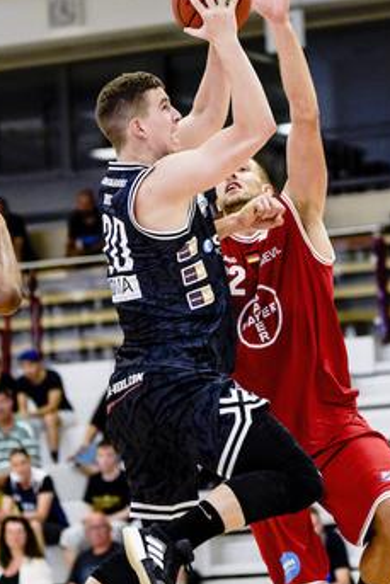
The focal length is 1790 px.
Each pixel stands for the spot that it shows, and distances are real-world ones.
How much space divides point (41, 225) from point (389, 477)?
696 inches

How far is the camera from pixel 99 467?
1599cm

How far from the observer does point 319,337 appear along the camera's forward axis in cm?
657

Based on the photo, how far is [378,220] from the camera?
71.0ft

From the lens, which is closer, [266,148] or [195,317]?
[195,317]

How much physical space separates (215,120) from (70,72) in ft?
55.5

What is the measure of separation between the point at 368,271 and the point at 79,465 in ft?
11.5

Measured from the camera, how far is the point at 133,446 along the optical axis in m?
5.89

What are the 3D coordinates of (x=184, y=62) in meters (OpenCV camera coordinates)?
(-0.13, -2.92, 22.69)

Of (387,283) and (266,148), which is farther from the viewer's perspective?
(266,148)

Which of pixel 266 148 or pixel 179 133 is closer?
pixel 179 133

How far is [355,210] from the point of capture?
71.6 ft

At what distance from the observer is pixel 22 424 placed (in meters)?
16.8

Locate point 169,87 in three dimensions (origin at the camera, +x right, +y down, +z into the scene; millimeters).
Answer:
(-324, -2595, 22683)

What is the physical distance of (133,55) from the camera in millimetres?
22756

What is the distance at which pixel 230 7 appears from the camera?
5.97 m

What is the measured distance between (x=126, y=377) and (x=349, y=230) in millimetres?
12217

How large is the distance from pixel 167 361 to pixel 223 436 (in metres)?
0.33

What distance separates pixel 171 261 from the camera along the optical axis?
19.2 ft

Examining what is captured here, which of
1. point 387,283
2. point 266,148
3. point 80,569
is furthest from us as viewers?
point 266,148

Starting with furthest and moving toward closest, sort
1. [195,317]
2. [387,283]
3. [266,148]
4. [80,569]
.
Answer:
[266,148] → [387,283] → [80,569] → [195,317]

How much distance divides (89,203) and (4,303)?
52.6 ft

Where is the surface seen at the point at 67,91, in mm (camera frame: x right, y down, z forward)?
(-1667, -2622, 23314)
